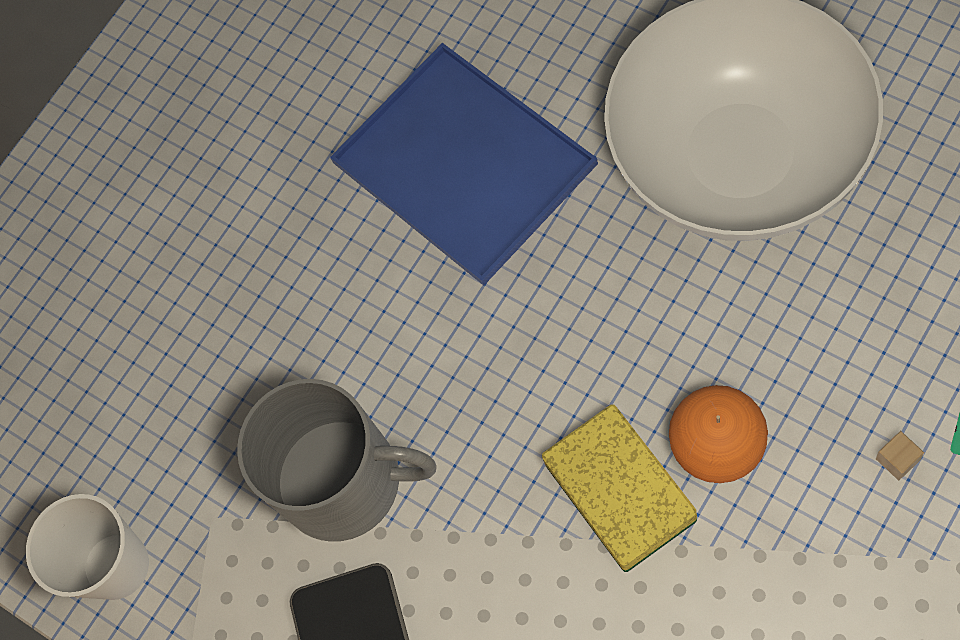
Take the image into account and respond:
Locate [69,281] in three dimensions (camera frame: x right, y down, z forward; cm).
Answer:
(-32.7, -3.1, 116.9)

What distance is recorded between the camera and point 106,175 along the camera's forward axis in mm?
1198

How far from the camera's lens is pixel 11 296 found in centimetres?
117.2

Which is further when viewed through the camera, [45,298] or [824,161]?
[45,298]

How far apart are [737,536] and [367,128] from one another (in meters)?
0.433

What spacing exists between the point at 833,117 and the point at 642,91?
0.144 m

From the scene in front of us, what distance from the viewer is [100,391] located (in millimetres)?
1131

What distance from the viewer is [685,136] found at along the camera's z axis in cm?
112.7

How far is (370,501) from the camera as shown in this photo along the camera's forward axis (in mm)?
1018

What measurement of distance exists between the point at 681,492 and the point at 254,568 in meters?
0.313

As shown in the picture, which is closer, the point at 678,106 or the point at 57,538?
the point at 57,538

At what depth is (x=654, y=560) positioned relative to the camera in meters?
1.022

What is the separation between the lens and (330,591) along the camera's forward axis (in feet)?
3.412

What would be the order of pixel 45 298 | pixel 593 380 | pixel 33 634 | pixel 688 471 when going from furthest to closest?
pixel 33 634
pixel 45 298
pixel 593 380
pixel 688 471

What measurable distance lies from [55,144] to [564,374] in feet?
1.554

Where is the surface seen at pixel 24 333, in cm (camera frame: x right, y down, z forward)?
(-36.0, 1.1, 115.8)

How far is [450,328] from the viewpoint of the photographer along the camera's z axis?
3.628 feet

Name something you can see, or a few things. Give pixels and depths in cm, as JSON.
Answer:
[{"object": "mug", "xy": [321, 457], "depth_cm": 108.1}, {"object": "sponge", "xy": [619, 488], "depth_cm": 101.5}]
